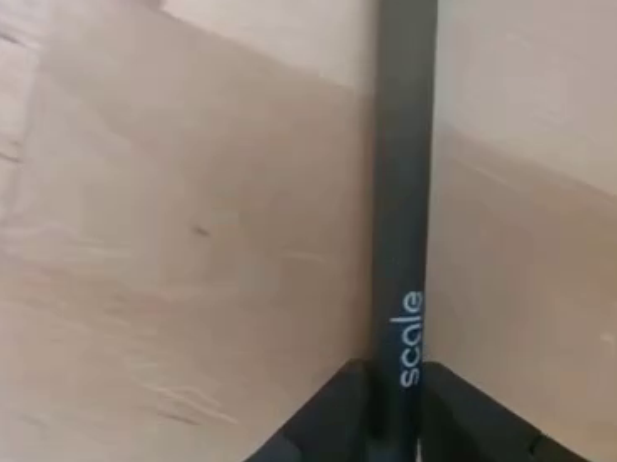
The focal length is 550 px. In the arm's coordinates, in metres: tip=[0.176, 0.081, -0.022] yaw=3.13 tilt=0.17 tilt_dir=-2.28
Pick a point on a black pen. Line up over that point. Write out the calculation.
Black pen: pixel (399, 248)
Where the gripper would land: (397, 388)
Error right in the image ≈ -0.002 m
Error up in the image ≈ 0.031 m
Image right, in the arm's axes = (cos(yaw), sin(yaw)) = (cos(3.13), sin(3.13)) = (-1.000, 0.012)
Image up, in the arm's axes = (-sin(yaw), cos(yaw)) = (-0.012, -1.000)
Move = error right · image right + error up · image up = -0.002 · (-1.000, 0.012) + 0.031 · (-0.012, -1.000) = (0.002, -0.031) m
New position = tip + move = (0.176, 0.081) + (0.002, -0.031) = (0.178, 0.050) m
Distance to move = √(0.002² + (-0.031)²) = 0.031 m
Lined up before the move (within 0.02 m)? 0.031 ≥ 0.02, so no
